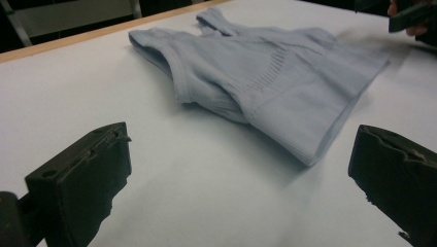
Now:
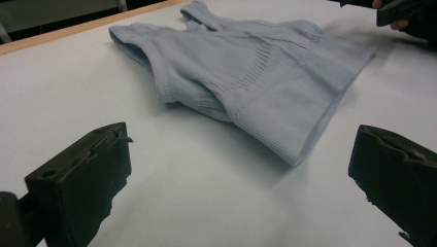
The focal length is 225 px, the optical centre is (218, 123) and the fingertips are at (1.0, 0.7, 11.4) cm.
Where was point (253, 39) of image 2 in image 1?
[268, 44]
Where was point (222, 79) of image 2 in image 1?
[238, 82]
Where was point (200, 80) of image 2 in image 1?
[217, 82]
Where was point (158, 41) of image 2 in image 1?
[176, 45]
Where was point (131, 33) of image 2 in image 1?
[150, 37]
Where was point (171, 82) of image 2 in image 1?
[189, 84]
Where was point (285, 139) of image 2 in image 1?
[301, 140]
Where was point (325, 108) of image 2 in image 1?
[339, 112]
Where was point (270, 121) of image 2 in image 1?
[286, 122]
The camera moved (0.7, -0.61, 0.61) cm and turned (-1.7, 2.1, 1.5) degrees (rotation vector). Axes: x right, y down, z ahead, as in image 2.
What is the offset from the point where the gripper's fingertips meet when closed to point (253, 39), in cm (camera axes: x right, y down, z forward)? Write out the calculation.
Match in image 1: (268, 44)
Lens distortion: small
Corrected for the turn = (268, 44) rotated by (1.7, -2.1, -1.5) degrees = (258, 36)
Parallax in x = 258 - 253 = 5 px, too small to triangulate
Depth ≈ 26.6 cm
Right of the camera = (x - centre x) · depth / focal length = (253 - 218) · 26.6 / 225 = 4.1 cm
Down from the camera = (y - centre y) · depth / focal length = (39 - 123) · 26.6 / 225 = -9.9 cm
Offset = (right, down, depth) - fingertips = (4.1, -9.9, 26.6) - (1.0, 0.7, 11.4) = (3.1, -10.6, 15.2) cm
Between the fingers? no
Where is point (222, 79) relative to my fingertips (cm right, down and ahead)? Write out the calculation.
Match in image 1: (238, 82)
Lens distortion: small
Corrected for the turn = (238, 82) rotated by (1.7, -2.1, -1.5) degrees = (229, 75)
Parallax in x = 229 - 222 = 7 px, too small to triangulate
Depth ≈ 21.7 cm
Right of the camera = (x - centre x) · depth / focal length = (222 - 218) · 21.7 / 225 = 0.4 cm
Down from the camera = (y - centre y) · depth / focal length = (79 - 123) · 21.7 / 225 = -4.2 cm
Offset = (right, down, depth) - fingertips = (0.4, -4.2, 21.7) - (1.0, 0.7, 11.4) = (-0.6, -4.9, 10.3) cm
Between the fingers? no
